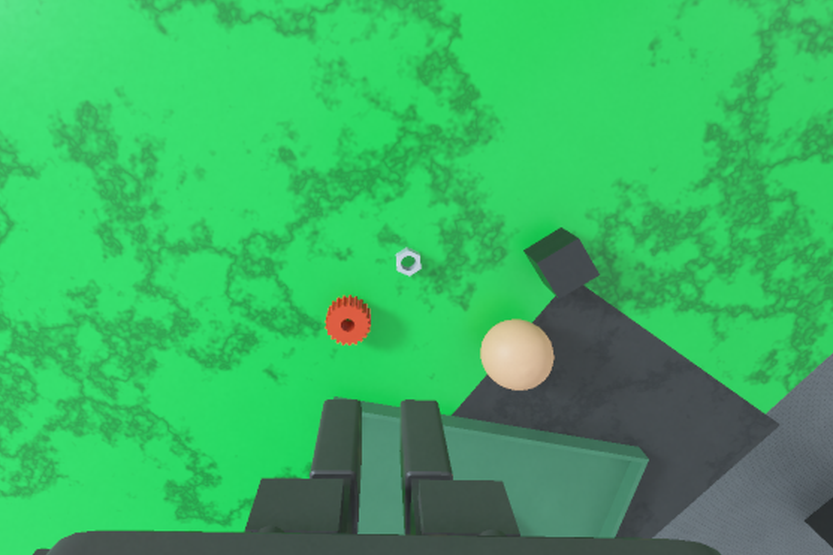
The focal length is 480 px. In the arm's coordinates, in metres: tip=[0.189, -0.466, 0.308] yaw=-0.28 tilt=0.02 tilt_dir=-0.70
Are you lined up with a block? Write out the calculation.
Block: pixel (561, 262)
Where the gripper would land: (375, 213)
Gap right in the picture: about 0.140 m
Gap up in the picture: about -0.031 m
Picture right, in the arm's axes = (cos(yaw), sin(yaw)) = (cos(-0.28), sin(-0.28)) = (0.961, -0.276)
Picture up, in the arm's axes = (-sin(yaw), cos(yaw)) = (0.276, 0.961)
Move = gap right * picture right + gap up * picture up = 0.140 * (0.961, -0.276) + (-0.031) * (0.276, 0.961) = (0.126, -0.068) m
Target = tip + move = (0.189, -0.466) + (0.126, -0.068) = (0.315, -0.534) m
Distance to move = sqrt(0.126^2 + (-0.068)^2) = 0.143 m
Lined up (within 0.02 m)? 0.143 >= 0.02, so no
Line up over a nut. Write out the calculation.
Nut: pixel (407, 270)
Where the gripper would land: (375, 213)
Gap right in the picture: about 0.027 m
Gap up in the picture: about -0.045 m
Picture right, in the arm's axes = (cos(yaw), sin(yaw)) = (cos(-0.28), sin(-0.28)) = (0.961, -0.276)
Picture up, in the arm's axes = (-sin(yaw), cos(yaw)) = (0.276, 0.961)
Move = gap right * picture right + gap up * picture up = 0.027 * (0.961, -0.276) + (-0.045) * (0.276, 0.961) = (0.014, -0.051) m
Target = tip + move = (0.189, -0.466) + (0.014, -0.051) = (0.203, -0.517) m
Distance to move = sqrt(0.014^2 + (-0.051)^2) = 0.053 m
Already lined up (within 0.02 m)? 0.053 >= 0.02, so no
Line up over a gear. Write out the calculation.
Gear: pixel (347, 328)
Where the gripper would land: (375, 213)
Gap right in the picture: about -0.023 m
Gap up in the picture: about -0.094 m
Picture right, in the arm's axes = (cos(yaw), sin(yaw)) = (cos(-0.28), sin(-0.28)) = (0.961, -0.276)
Picture up, in the arm's axes = (-sin(yaw), cos(yaw)) = (0.276, 0.961)
Move = gap right * picture right + gap up * picture up = -0.023 * (0.961, -0.276) + (-0.094) * (0.276, 0.961) = (-0.048, -0.084) m
Target = tip + move = (0.189, -0.466) + (-0.048, -0.084) = (0.141, -0.550) m
Distance to move = sqrt((-0.048)^2 + (-0.084)^2) = 0.097 m
Already lined up (within 0.02 m)? 0.097 >= 0.02, so no
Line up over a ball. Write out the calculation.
Ball: pixel (516, 355)
Where the gripper would land: (375, 213)
Gap right in the picture: about 0.107 m
Gap up in the picture: about -0.098 m
Picture right, in the arm's axes = (cos(yaw), sin(yaw)) = (cos(-0.28), sin(-0.28)) = (0.961, -0.276)
Picture up, in the arm's axes = (-sin(yaw), cos(yaw)) = (0.276, 0.961)
Move = gap right * picture right + gap up * picture up = 0.107 * (0.961, -0.276) + (-0.098) * (0.276, 0.961) = (0.076, -0.124) m
Target = tip + move = (0.189, -0.466) + (0.076, -0.124) = (0.265, -0.590) m
Distance to move = sqrt(0.076^2 + (-0.124)^2) = 0.145 m
Already lined up (within 0.02 m)? 0.145 >= 0.02, so no
